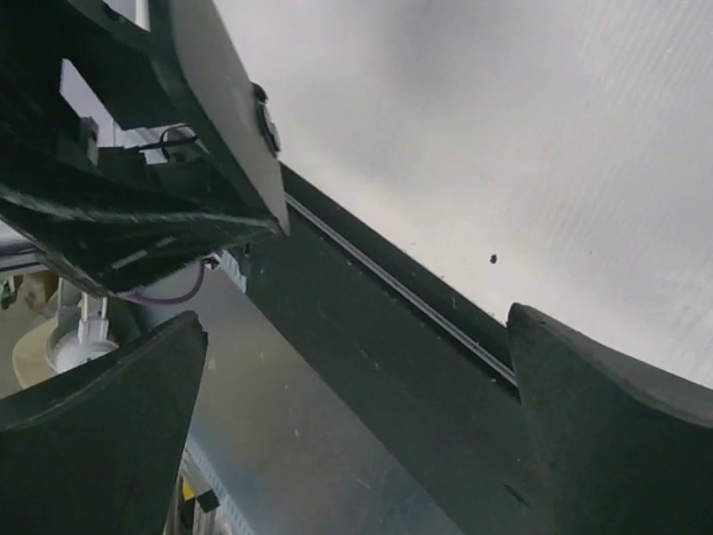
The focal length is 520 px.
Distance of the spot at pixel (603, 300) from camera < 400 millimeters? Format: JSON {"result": true}
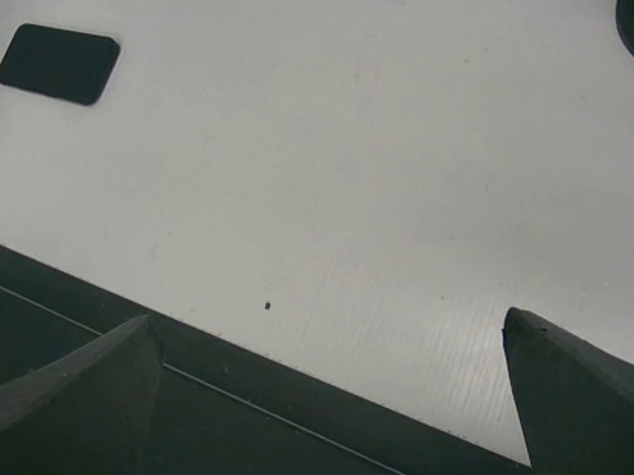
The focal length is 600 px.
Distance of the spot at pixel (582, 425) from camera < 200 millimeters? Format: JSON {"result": true}
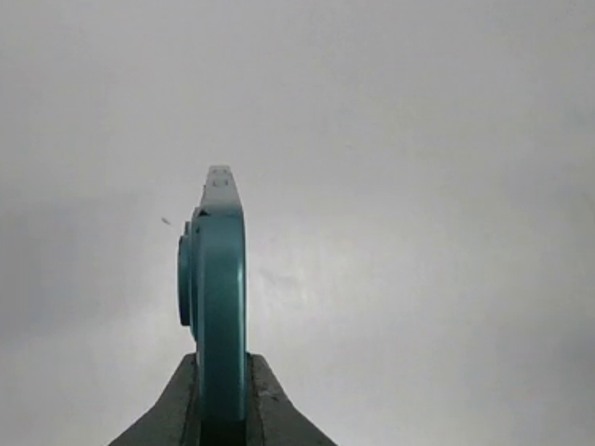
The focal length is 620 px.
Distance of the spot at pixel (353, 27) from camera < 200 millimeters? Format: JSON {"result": false}
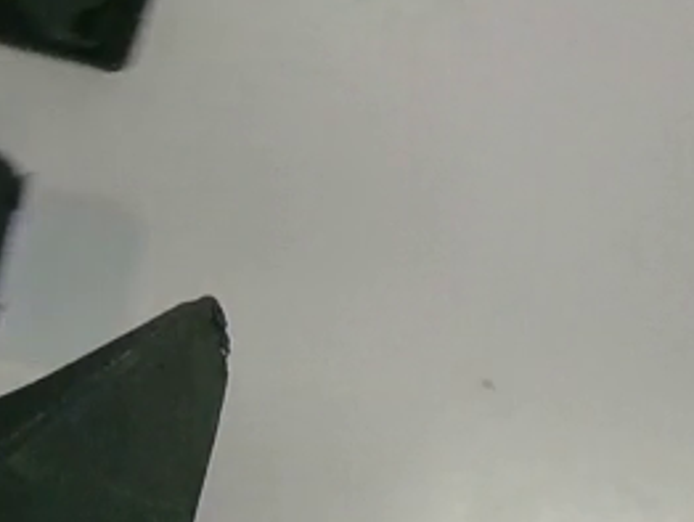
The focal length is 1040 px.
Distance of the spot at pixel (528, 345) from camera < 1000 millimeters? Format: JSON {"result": true}
